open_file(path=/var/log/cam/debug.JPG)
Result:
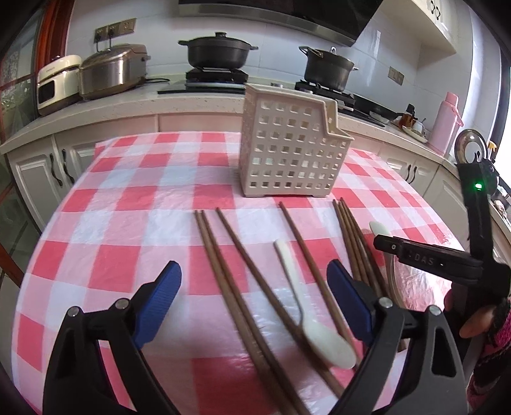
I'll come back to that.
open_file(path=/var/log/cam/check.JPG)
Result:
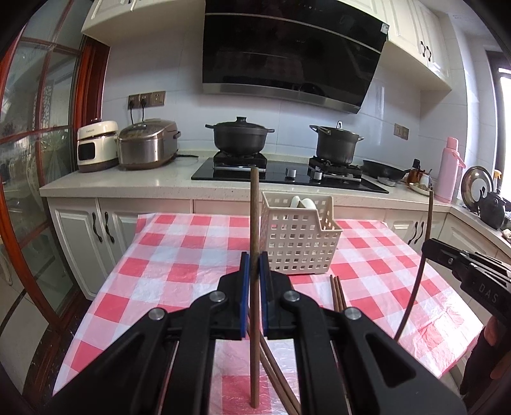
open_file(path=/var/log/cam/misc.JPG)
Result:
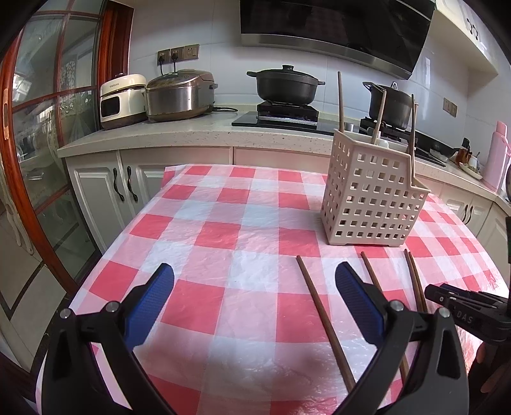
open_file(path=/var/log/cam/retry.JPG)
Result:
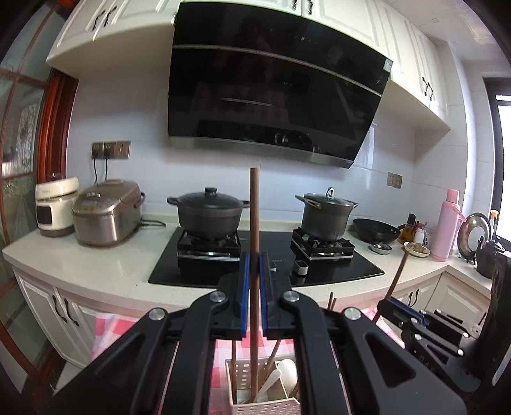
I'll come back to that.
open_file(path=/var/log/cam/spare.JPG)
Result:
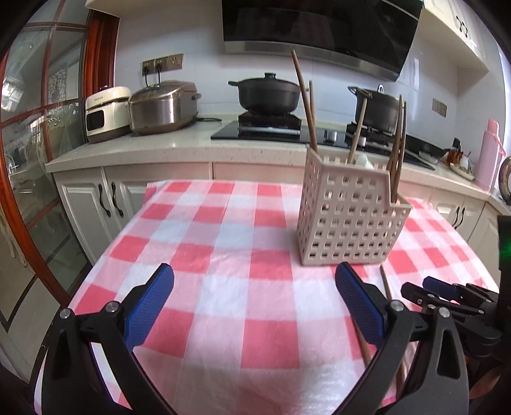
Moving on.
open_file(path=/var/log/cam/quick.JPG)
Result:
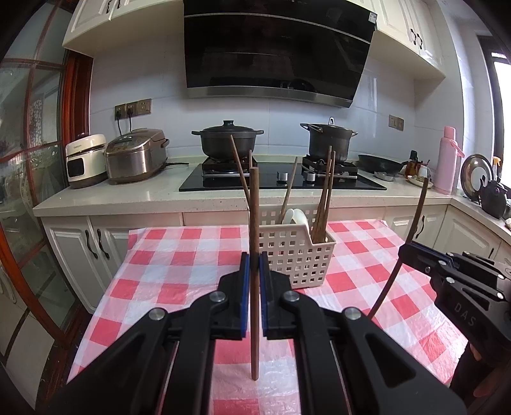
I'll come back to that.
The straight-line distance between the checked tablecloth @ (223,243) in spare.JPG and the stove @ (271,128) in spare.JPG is 474 mm.
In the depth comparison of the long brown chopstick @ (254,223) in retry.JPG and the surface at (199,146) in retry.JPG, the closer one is the long brown chopstick @ (254,223) in retry.JPG.
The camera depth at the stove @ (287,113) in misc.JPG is 617 mm.
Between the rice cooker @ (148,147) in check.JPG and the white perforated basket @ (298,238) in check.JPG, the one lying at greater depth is the rice cooker.
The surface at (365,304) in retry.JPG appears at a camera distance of 536 mm.
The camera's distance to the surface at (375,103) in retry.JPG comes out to 686 mm.
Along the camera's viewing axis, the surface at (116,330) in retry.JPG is 345 mm out.
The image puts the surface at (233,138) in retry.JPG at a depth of 797 mm.
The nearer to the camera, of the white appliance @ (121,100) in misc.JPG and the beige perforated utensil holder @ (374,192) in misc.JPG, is the beige perforated utensil holder.
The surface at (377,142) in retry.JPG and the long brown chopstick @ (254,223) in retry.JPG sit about 1287 mm from each other.
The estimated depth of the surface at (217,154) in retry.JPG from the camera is 915 mm.
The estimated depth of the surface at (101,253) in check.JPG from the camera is 642 mm.
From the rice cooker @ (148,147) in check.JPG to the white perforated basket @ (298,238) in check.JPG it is 701 mm.
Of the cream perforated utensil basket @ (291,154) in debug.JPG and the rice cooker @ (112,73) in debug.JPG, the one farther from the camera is the rice cooker.
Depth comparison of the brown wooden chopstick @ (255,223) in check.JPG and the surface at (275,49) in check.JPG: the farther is the surface at (275,49) in check.JPG.
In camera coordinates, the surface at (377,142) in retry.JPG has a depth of 1046 mm.
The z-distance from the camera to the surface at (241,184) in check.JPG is 608 mm.
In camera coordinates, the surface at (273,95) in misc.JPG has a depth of 600 mm.
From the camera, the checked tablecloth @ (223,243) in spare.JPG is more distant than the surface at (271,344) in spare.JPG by 136 mm.
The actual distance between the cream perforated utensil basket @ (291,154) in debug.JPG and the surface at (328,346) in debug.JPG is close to 219 mm.
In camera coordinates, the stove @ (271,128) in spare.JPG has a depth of 625 mm.
